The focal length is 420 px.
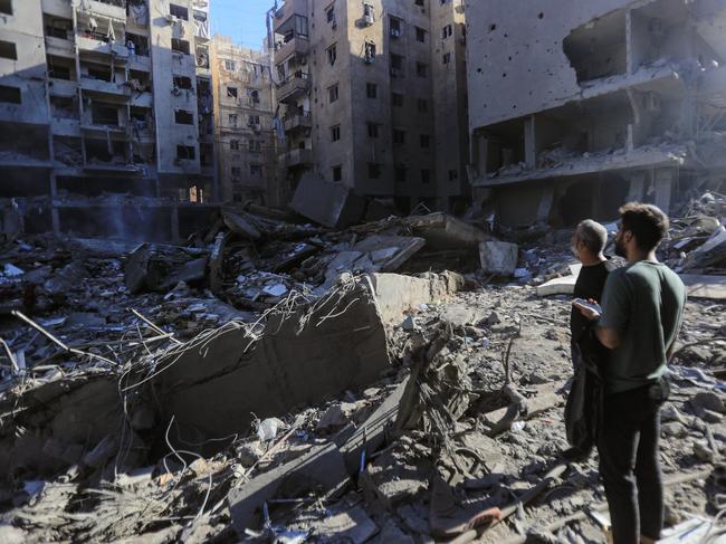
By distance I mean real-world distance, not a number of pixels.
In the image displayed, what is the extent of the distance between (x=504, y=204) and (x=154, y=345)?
699 inches

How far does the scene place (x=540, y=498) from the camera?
95.0 inches

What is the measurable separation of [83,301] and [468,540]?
12.4m

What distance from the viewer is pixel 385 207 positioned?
1950 cm

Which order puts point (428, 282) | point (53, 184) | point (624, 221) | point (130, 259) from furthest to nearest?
point (53, 184), point (130, 259), point (428, 282), point (624, 221)

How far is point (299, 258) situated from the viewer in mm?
13102

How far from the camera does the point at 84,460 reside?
4117 millimetres

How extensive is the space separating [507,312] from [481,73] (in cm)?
1554

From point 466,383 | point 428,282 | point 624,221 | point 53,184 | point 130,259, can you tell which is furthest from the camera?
point 53,184

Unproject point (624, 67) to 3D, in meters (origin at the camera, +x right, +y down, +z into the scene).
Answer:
(9.98, -7.79, 16.14)

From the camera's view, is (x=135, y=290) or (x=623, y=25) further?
(x=623, y=25)

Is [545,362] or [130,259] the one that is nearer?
[545,362]

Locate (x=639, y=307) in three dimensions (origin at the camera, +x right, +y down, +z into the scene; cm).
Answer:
(119, 15, 183)

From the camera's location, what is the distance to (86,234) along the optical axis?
79.7 ft

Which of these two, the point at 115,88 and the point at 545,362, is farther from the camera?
the point at 115,88

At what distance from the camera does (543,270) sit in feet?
34.1

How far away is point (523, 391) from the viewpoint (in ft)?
11.9

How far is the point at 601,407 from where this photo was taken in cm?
194

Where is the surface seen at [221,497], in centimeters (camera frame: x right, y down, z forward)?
(-107, 171, 321)

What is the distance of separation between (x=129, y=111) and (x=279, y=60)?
1054 cm

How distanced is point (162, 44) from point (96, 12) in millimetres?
3803

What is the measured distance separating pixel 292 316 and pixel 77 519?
243 cm

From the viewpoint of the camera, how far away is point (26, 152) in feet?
80.6
